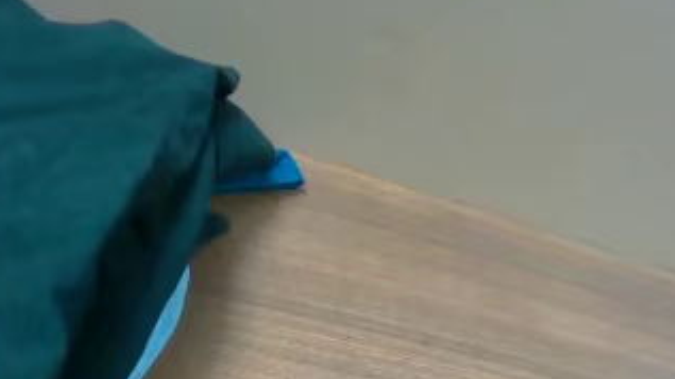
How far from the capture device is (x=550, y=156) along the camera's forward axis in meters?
0.621

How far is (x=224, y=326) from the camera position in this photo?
1.260 ft

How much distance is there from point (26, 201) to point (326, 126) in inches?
15.16

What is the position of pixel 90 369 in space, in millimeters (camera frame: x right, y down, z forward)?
(-84, 61, 232)

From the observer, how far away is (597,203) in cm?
64.2

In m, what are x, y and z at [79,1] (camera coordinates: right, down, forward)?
(-0.207, -0.150, 0.569)

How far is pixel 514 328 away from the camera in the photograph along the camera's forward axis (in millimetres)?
482

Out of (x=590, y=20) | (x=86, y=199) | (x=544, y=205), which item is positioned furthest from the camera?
(x=544, y=205)

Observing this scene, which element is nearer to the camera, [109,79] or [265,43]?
[109,79]

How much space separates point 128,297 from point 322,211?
0.278 metres

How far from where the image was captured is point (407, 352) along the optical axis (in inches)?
16.41

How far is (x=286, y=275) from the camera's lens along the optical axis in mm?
447

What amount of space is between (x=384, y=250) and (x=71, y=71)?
0.842 feet

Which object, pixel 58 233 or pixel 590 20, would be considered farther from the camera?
pixel 590 20

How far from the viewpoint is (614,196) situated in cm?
63.9

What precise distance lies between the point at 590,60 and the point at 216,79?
32.2cm

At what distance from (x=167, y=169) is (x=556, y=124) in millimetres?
391

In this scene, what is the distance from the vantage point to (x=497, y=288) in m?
0.524

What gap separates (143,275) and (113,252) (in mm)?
29

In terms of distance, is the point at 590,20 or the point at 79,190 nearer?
the point at 79,190

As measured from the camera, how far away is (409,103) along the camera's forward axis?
0.602 meters

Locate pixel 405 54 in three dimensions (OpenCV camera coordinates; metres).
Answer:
(0.057, -0.111, 0.581)

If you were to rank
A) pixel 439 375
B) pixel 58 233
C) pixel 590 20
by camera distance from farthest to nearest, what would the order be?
pixel 590 20, pixel 439 375, pixel 58 233
